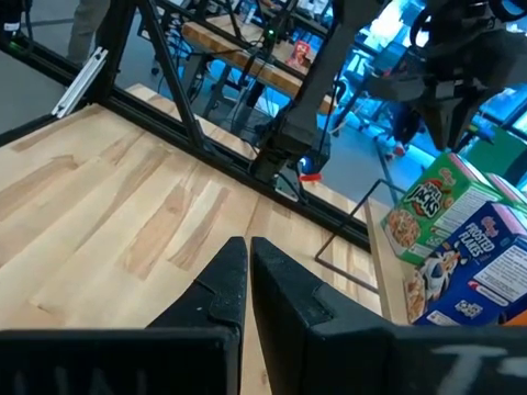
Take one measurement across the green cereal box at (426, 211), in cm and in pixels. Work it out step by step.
True size ≈ 12.6 cm
Endpoints: (390, 242), (476, 171)
Apparent size = sqrt((476 - 390)^2 + (242 - 171)^2) = 112 px
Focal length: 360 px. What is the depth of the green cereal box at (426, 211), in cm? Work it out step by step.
Depth = focal length * true size / apparent size = 360 * 12.6 / 112 = 40.5 cm
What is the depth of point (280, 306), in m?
0.072
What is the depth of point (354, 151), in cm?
398.5
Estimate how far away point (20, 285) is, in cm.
36.2
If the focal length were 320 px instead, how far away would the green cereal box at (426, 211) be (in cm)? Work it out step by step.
Depth = focal length * true size / apparent size = 320 * 12.6 / 112 = 36.0 cm
